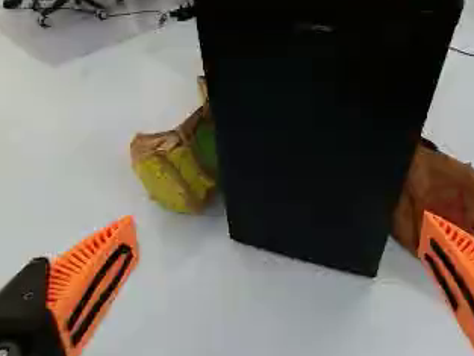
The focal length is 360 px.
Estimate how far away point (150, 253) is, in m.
1.119
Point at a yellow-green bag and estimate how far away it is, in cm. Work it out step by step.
Pixel: (177, 162)
Edges: (167, 130), (206, 204)
Apparent size = √((206 − 167)² + (204 − 130)²) = 84 px
True size ≈ 29.4 cm
Depth = focal length × true size ÷ apparent size = 360 × 29.4 ÷ 84 = 126.0 cm
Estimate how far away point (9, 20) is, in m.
2.606
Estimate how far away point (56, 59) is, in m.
2.106
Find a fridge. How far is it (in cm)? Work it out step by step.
Pixel: (318, 106)
Edges: (210, 100), (428, 109)
Apparent size = √((428 − 210)² + (109 − 100)²) = 218 px
True size ≈ 45.1 cm
Depth = focal length × true size ÷ apparent size = 360 × 45.1 ÷ 218 = 74.5 cm
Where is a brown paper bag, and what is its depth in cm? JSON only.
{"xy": [468, 200], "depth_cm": 97.9}
